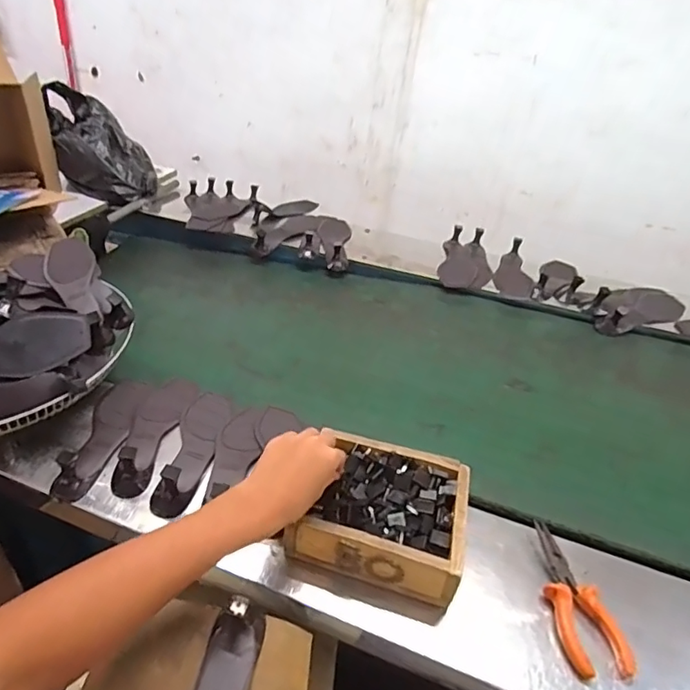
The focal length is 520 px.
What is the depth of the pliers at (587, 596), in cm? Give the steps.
Edge pixels: (535, 519), (623, 679)
Actual size across the view ≈ 18.8 cm
Size in pixels = sqrt((623 - 535)^2 + (679 - 519)^2) = 183 px
Distance = focal length * actual size / size in pixels = 520 * 18.8 / 183 = 53.4 cm
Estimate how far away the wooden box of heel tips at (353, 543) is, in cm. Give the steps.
Edge pixels: (284, 530), (458, 587)
Actual size across the view ≈ 20.7 cm
Size in pixels = sqrt((458 - 284)^2 + (587 - 530)^2) = 183 px
Distance = focal length * actual size / size in pixels = 520 * 20.7 / 183 = 58.8 cm
